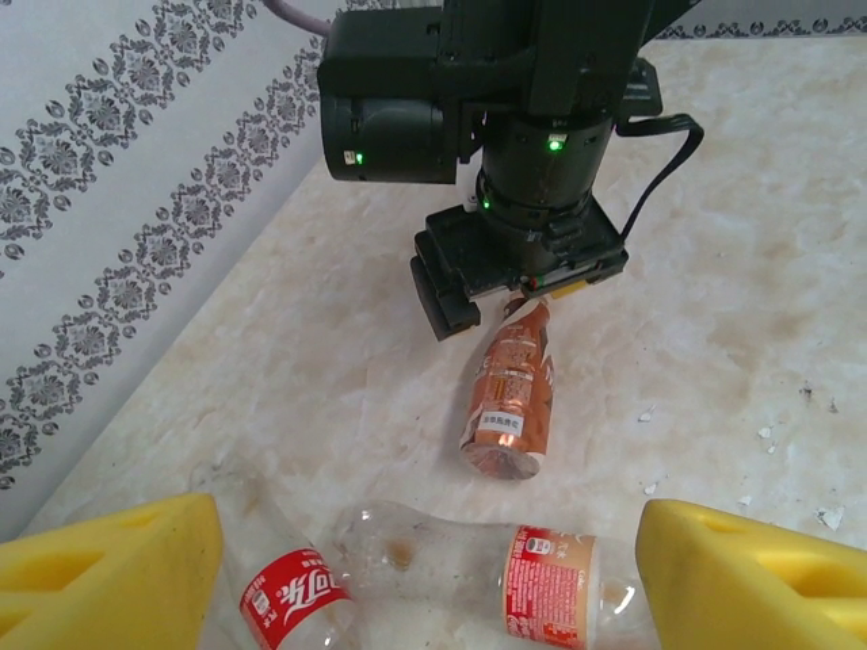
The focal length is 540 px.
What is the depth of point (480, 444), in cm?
34.4
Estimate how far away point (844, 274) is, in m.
0.38
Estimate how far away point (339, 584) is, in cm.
35.4
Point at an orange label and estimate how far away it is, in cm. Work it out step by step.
Location: (542, 584)
Edges: (504, 580), (595, 595)
Size in the image = √((595 - 504)² + (595 - 580)²) = 92 px
True size ≈ 4.8 cm
Distance = focal length × true size / size in the image = 540 × 4.8 / 92 = 28.2 cm
